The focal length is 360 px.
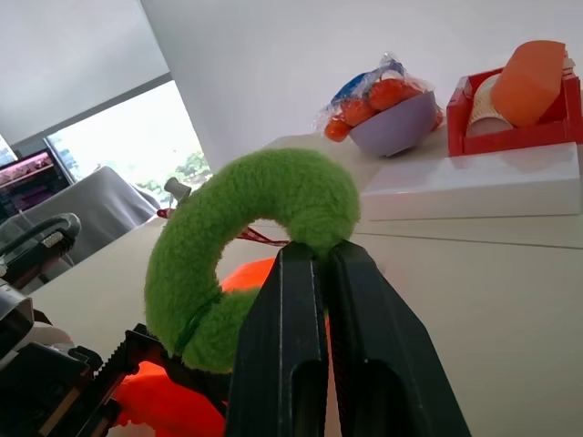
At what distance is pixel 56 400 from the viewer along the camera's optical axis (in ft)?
0.494

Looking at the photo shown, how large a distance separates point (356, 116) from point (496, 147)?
184 millimetres

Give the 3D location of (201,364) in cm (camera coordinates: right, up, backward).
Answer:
(-2.3, -4.0, -9.8)

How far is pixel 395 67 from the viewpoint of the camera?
0.460m

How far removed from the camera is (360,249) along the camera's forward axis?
87mm

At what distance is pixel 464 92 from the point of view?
46.8 centimetres

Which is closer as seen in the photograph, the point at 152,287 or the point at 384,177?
the point at 152,287

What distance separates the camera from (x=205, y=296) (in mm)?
102

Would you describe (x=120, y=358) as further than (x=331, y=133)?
No

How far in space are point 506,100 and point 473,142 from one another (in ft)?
0.197

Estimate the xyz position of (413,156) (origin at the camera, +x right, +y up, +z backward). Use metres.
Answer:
(0.177, 0.087, -0.507)

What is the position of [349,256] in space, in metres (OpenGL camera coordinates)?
(0.014, -0.009, -0.083)

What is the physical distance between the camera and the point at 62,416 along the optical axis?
15.3 cm

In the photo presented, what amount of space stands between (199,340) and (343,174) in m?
0.059

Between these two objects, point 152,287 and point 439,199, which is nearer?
point 152,287

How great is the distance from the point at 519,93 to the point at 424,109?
124 millimetres

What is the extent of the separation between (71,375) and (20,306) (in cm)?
4.1

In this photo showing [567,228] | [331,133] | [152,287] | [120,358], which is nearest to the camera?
[152,287]

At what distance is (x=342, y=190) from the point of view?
0.091 metres

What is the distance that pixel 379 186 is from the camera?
1.298 ft

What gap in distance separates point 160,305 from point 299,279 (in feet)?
0.149

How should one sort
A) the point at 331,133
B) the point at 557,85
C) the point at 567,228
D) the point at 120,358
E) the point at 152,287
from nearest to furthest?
the point at 152,287 < the point at 120,358 < the point at 567,228 < the point at 557,85 < the point at 331,133

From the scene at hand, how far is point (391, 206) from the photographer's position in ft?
1.233
